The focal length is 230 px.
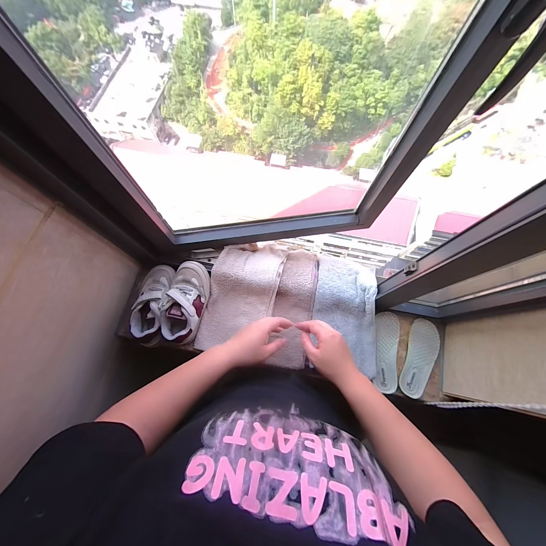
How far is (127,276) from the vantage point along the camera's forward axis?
571 mm

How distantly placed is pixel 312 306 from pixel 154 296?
367 millimetres

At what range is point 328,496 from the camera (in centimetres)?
18.8

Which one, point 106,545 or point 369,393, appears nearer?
point 106,545

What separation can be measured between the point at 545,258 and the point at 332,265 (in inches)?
14.91

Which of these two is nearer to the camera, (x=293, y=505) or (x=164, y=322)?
(x=293, y=505)

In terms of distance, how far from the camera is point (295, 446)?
223 millimetres

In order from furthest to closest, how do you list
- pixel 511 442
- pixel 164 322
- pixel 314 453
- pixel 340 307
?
pixel 511 442, pixel 340 307, pixel 164 322, pixel 314 453

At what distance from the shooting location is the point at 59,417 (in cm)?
44.7

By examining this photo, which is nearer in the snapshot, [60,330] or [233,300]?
[60,330]

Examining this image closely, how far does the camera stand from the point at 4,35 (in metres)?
0.206

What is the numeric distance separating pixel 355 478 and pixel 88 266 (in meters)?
0.535

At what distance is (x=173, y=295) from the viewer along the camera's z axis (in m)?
0.502

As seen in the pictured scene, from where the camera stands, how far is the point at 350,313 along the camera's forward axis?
0.566 metres

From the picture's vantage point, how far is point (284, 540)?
164 mm

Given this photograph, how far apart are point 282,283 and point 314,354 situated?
192 mm

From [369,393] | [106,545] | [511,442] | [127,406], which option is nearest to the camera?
[106,545]

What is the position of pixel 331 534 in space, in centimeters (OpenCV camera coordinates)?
(4.2, 18.9, 16.8)

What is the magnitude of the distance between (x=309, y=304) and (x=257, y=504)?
0.410 metres

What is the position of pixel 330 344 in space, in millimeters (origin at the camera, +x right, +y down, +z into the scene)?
(105, 130, 425)

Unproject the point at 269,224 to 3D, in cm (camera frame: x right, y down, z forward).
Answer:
(-1.0, -12.5, 60.2)

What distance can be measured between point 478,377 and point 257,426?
0.464m

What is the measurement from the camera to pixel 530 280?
375 mm
